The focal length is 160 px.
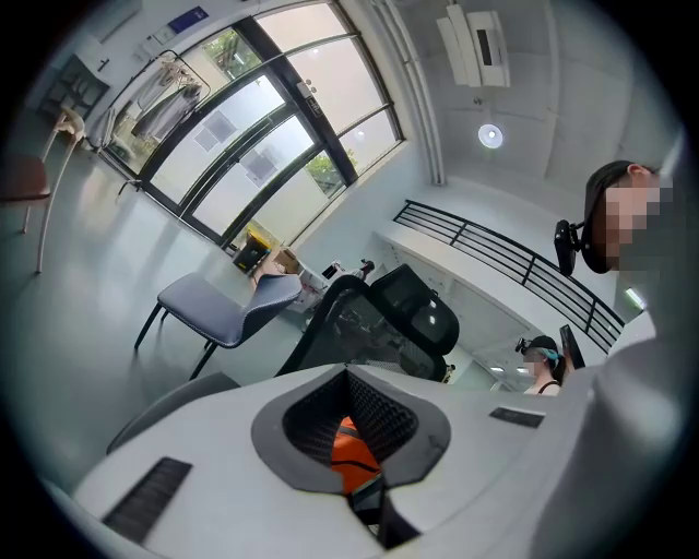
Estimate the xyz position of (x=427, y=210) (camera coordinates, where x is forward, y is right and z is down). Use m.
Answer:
(3.487, 1.864, -1.616)

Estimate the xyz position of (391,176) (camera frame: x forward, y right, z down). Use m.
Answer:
(3.193, 0.948, -2.237)

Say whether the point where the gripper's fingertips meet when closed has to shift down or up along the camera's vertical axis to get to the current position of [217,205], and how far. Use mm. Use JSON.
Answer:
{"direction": "up", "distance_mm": 1140}

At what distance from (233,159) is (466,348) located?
8.052 meters

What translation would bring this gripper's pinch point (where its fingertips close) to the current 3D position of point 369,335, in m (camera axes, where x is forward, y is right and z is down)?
(0.379, 0.059, 0.121)

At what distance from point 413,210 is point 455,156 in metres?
2.196

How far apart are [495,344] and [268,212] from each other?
6.170 metres

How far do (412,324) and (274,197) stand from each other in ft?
9.317

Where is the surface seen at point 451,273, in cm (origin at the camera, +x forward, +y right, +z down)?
(254.7, 176.6, -9.5)

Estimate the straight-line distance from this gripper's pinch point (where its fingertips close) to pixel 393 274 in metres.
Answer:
0.404

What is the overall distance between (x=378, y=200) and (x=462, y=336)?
5.100 metres

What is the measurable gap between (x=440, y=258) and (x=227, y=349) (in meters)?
3.177

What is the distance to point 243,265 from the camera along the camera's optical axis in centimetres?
236.9

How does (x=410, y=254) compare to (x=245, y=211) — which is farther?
(x=410, y=254)

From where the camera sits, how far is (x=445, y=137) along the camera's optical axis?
3.142 meters

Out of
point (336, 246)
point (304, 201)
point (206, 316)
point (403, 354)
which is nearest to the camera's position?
point (403, 354)

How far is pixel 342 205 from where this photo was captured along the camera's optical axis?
293.6 centimetres

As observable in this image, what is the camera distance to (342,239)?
10.969ft

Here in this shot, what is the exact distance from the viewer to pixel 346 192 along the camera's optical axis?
296.0 cm

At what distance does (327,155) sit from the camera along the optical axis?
255.9cm

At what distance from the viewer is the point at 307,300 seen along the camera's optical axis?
2.886 m

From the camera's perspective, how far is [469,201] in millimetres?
3078

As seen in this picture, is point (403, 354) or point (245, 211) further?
point (245, 211)

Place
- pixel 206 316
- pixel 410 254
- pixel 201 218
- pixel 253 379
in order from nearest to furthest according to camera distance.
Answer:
pixel 206 316, pixel 253 379, pixel 201 218, pixel 410 254

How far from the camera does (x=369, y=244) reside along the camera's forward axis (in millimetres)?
3882

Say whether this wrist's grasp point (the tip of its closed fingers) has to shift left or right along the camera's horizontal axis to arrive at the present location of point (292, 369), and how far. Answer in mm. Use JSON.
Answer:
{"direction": "left", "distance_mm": 162}
